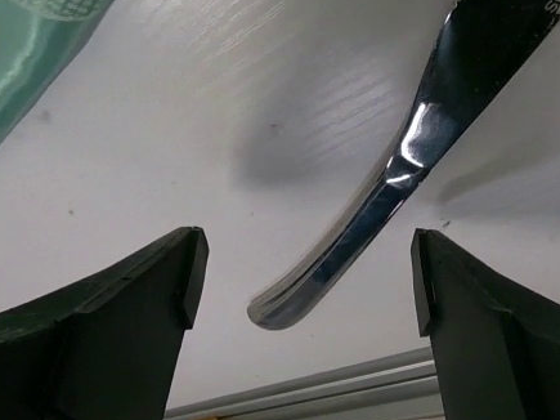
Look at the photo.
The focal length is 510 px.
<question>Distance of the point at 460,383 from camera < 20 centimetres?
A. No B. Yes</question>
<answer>B.</answer>
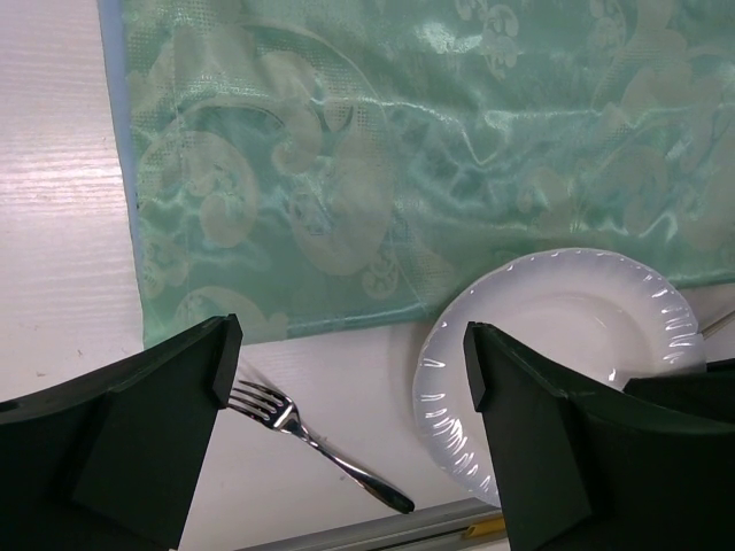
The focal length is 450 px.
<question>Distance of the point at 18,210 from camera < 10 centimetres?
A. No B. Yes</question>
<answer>A.</answer>
